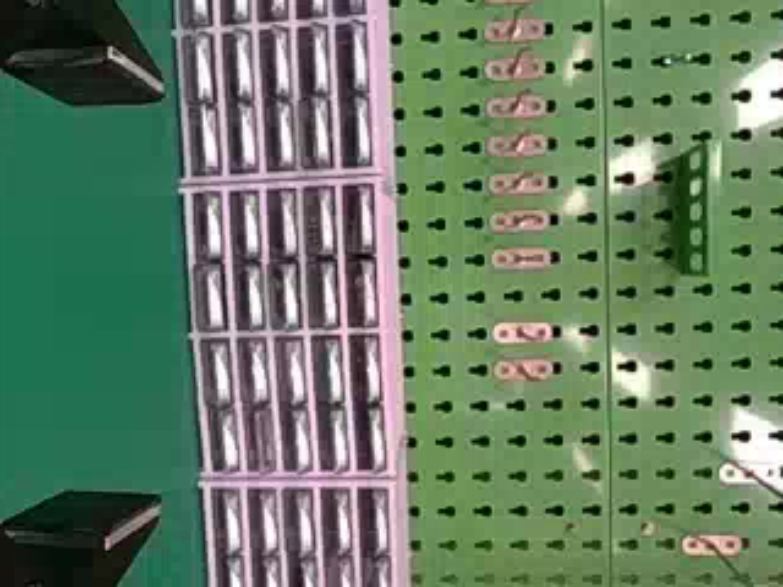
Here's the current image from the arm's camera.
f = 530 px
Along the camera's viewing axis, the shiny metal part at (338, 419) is 22.9 in out.
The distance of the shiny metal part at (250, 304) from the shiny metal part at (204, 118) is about 8.1 in.
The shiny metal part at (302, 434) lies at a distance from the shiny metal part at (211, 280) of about 7.7 in.
